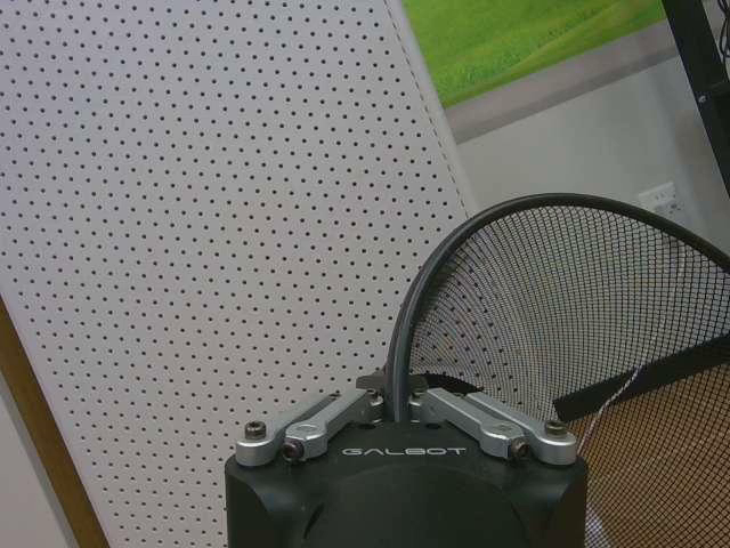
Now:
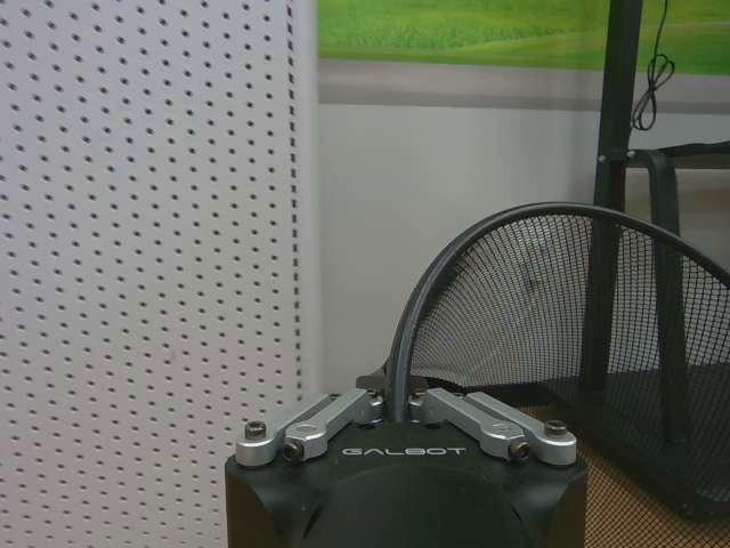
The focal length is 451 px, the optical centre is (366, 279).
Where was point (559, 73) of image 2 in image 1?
[620, 42]
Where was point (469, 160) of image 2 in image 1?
[565, 154]
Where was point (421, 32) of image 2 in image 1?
[480, 66]
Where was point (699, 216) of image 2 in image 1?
out of view
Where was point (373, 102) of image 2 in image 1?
[461, 141]
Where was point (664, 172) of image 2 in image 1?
out of view
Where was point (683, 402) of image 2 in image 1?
out of view
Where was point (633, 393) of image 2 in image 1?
out of view
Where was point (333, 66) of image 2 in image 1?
hidden
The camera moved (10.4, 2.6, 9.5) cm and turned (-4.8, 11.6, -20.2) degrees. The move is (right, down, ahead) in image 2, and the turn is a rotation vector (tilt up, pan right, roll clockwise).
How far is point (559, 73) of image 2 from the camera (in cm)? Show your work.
Match in image 1: (620, 42)
Lens distortion: small
With the camera's turn undone = (620, 42) rotated by (4.8, -11.6, 20.2) degrees = (585, 102)
Shift in y = 102 − 73 = 29 px
Pixels from centre = 102 − 279 = -177 px
Depth = (focal length × move down − pixels from centre × move ahead) / shift = (451 × 2.6 − (-177) × 9.5) / 29 = (1172.6 − (-1681.5)) / 29 = 2854.1 / 29 = 98.4 cm
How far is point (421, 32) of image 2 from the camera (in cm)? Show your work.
Match in image 1: (480, 66)
Lens distortion: small
With the camera's turn undone = (480, 66) rotated by (4.8, -11.6, 20.2) degrees = (463, 67)
Shift in x = 463 − 421 = 42 px
Pixels from centre = 463 − 366 = 97 px
Depth = (focal length × move right − pixels from centre × move ahead) / shift = (451 × 10.4 − 97 × 9.5) / 42 = (4690.4 − 921.5) / 42 = 3768.9 / 42 = 89.7 cm
